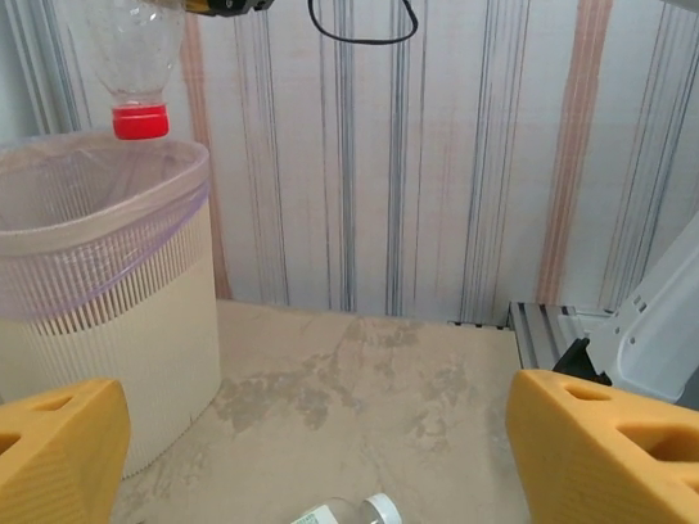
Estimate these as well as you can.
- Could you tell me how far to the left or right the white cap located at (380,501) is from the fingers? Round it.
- Right by 6cm.
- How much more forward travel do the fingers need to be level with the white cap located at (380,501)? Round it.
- 21cm.
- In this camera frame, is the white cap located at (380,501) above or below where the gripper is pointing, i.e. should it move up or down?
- Down.
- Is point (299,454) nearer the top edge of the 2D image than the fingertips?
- No.
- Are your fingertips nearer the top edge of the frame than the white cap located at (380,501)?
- Yes.
